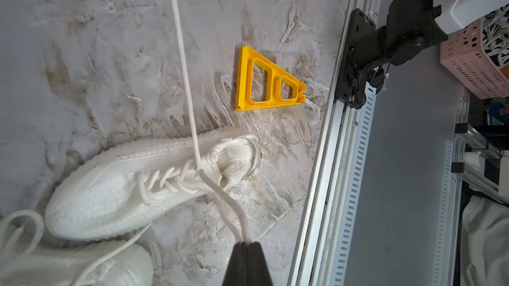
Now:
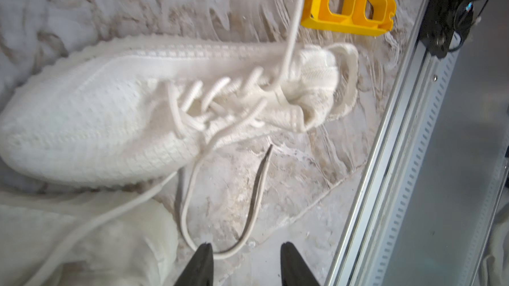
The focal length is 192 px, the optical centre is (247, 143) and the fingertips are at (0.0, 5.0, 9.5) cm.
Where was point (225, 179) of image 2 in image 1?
[188, 224]
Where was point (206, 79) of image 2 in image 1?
[162, 167]
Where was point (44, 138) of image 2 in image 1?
[70, 215]
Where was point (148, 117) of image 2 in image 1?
[129, 193]
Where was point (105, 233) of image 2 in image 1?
[104, 267]
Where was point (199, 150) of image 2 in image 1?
[162, 209]
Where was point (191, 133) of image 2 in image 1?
[154, 201]
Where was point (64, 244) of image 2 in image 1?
[81, 276]
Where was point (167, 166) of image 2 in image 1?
[143, 221]
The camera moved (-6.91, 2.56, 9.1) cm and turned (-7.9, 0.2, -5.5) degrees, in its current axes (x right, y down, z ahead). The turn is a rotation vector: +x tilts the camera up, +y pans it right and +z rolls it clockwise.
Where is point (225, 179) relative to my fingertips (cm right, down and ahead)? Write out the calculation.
Match in image 1: (188, 224)
Lens distortion: small
Without the rotation = (188, 224) rotated by (7.9, -0.2, 5.5) degrees = (184, 189)
Disparity in x = 184 - 225 = -41 px
Pixels from centre = 184 - 247 = -63 px
Depth = (focal length · move right - pixels from centre · move ahead) / disparity = (192 · (-6.91) - (-63) · 9.1) / (-41) = (-1326.72 - (-573.3)) / (-41) = -753.42 / (-41) = 18.4 cm
Right of the camera ≈ -2.1 cm
Down from the camera ≈ 3.3 cm
From the fingertips = (right, down, depth) - fingertips = (-2.1, 3.3, 18.4) - (0.0, 5.0, 9.5) = (-2.1, -1.7, 8.9) cm
Between the fingers? no
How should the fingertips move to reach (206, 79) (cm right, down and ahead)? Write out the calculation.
Match in image 1: (162, 167)
Lens distortion: small, but non-square pixels can throw off triangulation
Estimated depth ≈ 12.6 cm
Right of the camera ≈ -2.6 cm
Down from the camera ≈ -3.9 cm
From the fingertips = (right, down, depth) - fingertips = (-2.6, -3.9, 12.6) - (0.0, 5.0, 9.5) = (-2.6, -8.9, 3.1) cm
Between the fingers? no
